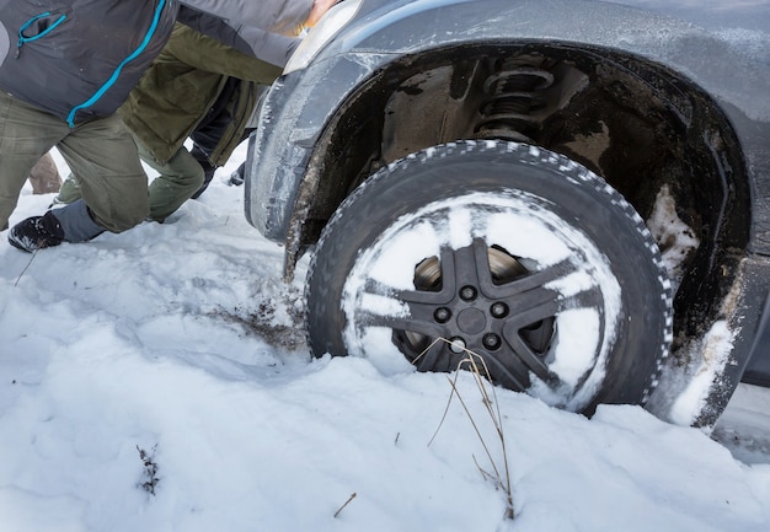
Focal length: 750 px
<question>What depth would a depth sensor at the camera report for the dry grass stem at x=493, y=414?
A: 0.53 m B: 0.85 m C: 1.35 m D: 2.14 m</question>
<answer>C</answer>
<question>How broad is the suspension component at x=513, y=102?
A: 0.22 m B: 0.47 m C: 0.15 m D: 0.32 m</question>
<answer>C</answer>
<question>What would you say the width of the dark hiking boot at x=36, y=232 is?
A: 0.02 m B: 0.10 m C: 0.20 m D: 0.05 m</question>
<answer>B</answer>
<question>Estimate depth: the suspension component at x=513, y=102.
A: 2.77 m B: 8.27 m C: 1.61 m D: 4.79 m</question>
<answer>C</answer>
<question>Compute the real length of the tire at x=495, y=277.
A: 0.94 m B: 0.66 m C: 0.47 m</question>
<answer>B</answer>
